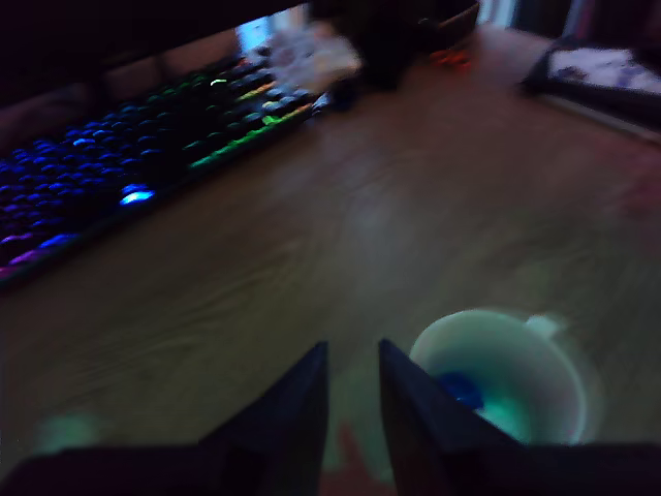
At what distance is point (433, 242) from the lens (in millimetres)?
395

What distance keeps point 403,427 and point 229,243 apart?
1.062ft

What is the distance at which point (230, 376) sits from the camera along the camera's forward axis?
31.3 cm

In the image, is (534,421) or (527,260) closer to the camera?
(534,421)

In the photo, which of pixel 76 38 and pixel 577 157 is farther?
pixel 577 157

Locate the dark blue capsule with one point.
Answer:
(462,391)

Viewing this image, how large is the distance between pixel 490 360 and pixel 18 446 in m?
0.29

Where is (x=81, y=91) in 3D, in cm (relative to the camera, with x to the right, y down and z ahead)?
(-27.2, -17.3, 50.6)

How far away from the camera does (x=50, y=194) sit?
386mm

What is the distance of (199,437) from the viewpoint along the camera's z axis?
286 millimetres

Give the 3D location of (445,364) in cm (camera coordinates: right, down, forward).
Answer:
(6.3, 6.3, 26.3)

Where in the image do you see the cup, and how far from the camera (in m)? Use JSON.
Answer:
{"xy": [506, 377], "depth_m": 0.266}

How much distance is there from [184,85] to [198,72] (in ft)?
0.09

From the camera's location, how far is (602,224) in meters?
0.41

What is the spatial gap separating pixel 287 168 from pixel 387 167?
0.329ft

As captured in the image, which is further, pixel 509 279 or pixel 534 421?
pixel 509 279

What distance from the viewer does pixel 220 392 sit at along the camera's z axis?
0.30 metres

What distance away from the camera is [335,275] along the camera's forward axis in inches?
14.64

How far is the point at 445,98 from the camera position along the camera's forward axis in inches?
21.82
